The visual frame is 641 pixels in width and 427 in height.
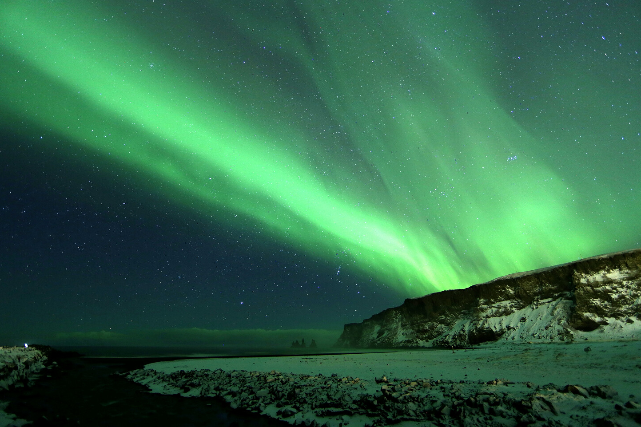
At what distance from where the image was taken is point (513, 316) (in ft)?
238

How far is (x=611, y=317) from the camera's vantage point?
52.7 meters

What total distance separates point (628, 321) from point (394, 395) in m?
61.9

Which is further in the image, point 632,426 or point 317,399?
point 317,399

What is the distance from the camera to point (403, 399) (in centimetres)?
1392

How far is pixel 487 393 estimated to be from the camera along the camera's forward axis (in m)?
12.9

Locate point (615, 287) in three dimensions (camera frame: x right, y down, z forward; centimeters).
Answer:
(5697, 1423, 5587)

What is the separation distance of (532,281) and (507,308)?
953 cm

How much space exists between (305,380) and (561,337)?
191 feet

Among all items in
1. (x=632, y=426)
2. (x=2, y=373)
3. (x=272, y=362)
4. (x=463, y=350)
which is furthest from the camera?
(x=463, y=350)

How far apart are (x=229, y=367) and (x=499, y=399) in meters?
28.9

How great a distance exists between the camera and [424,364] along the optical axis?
92.4 ft

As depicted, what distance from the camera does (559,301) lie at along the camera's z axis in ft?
213

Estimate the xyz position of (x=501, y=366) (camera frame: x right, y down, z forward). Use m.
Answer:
(14.47, 12.19, 23.36)

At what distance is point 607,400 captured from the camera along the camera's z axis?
37.2 feet

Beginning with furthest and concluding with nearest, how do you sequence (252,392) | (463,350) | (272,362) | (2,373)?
1. (463,350)
2. (272,362)
3. (2,373)
4. (252,392)

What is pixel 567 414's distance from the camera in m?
10.5

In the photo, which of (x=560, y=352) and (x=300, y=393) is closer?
(x=300, y=393)

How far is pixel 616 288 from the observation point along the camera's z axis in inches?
2195

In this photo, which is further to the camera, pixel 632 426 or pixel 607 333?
pixel 607 333

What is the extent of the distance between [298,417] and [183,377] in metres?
17.1

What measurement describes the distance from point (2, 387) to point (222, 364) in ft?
61.5

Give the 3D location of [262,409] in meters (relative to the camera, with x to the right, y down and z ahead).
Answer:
(-3.25, 10.96, 16.56)
